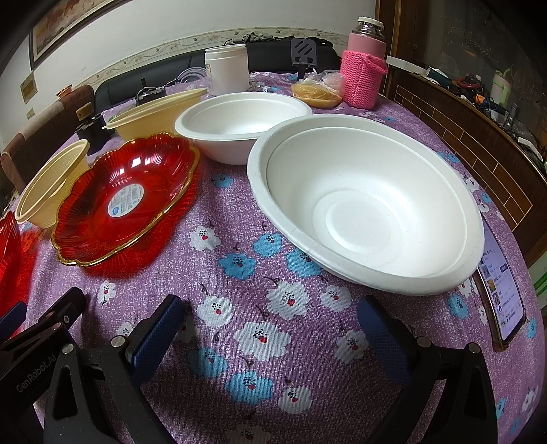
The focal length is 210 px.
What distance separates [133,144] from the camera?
0.595 feet

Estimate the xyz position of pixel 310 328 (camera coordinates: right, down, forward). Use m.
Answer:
(0.021, 0.049, 0.102)

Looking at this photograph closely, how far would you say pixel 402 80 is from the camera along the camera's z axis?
748 mm

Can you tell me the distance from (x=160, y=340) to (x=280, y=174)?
0.369 ft

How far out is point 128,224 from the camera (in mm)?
145

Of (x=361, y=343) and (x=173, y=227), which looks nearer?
(x=361, y=343)

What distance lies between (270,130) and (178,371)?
15.0cm

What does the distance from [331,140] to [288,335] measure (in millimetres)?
141

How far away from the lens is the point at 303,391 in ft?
0.267

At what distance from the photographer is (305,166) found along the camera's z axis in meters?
0.147

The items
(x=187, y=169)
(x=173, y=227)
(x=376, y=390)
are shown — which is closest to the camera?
(x=376, y=390)

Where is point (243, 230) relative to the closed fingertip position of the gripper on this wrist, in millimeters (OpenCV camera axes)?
(-19, -40, 12)

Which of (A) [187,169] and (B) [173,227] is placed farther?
(A) [187,169]

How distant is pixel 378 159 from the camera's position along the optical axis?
0.150m

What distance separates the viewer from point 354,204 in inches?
6.04

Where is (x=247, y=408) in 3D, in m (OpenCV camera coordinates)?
(-0.011, 0.084, 0.076)

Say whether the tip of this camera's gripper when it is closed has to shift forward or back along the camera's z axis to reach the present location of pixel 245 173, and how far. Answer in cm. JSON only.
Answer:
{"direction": "forward", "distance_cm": 4.9}

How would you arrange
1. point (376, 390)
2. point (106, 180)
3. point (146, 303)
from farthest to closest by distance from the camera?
1. point (106, 180)
2. point (146, 303)
3. point (376, 390)

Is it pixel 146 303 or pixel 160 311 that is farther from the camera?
pixel 146 303

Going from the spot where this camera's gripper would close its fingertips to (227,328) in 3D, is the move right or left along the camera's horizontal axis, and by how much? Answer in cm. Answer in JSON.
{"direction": "left", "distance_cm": 2.4}

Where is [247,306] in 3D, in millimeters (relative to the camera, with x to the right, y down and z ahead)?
(-12, 38, 109)

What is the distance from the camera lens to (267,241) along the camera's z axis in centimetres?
13.5

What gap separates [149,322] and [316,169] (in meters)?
0.148

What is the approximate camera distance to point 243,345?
0.096m

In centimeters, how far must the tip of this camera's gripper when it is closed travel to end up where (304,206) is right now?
6.4

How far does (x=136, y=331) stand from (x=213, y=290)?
5.1cm

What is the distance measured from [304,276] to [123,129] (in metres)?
0.241
